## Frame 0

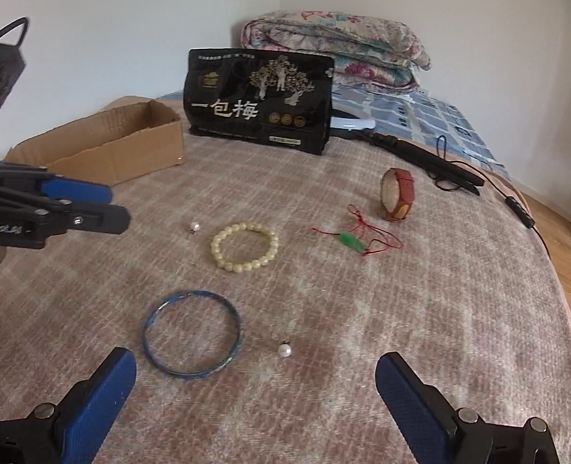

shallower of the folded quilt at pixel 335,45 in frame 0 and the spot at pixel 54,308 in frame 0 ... spot at pixel 54,308 in frame 0
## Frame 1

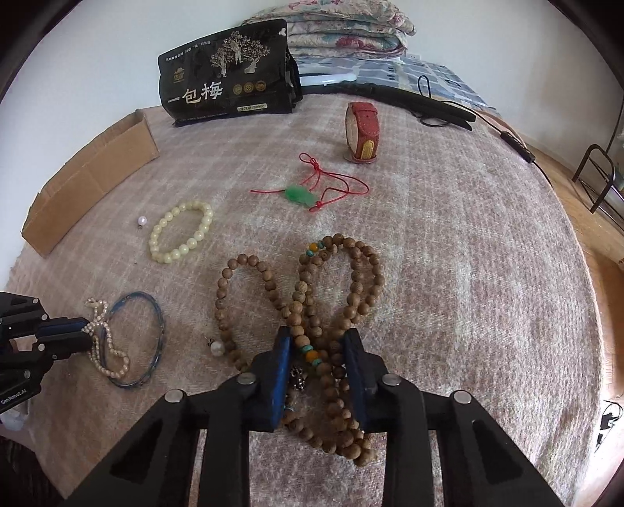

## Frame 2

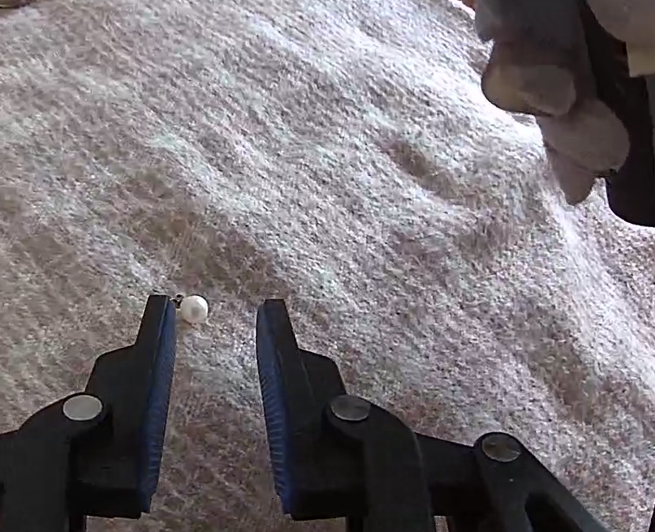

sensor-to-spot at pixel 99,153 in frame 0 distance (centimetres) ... 28.9
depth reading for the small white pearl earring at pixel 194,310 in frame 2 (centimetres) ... 15.0
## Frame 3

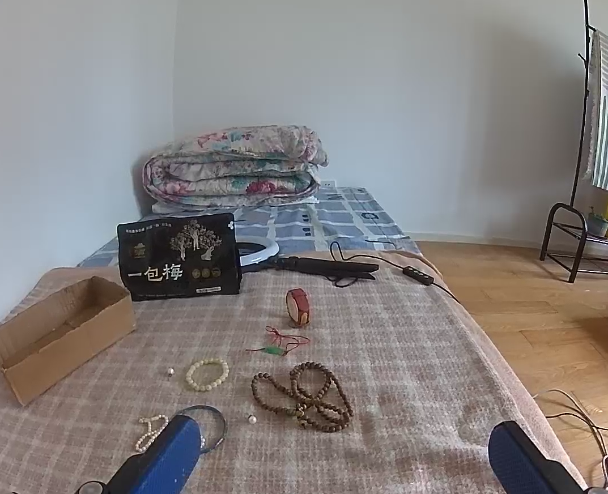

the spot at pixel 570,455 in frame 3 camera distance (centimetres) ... 53.5
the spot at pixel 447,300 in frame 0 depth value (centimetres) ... 22.9
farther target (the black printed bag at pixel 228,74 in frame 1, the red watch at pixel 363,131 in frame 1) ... black printed bag
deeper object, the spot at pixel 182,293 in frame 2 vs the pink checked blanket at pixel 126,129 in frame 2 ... pink checked blanket at pixel 126,129 in frame 2
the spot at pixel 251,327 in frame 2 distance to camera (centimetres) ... 15.7
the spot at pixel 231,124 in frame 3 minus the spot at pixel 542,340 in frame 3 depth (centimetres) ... 76.7
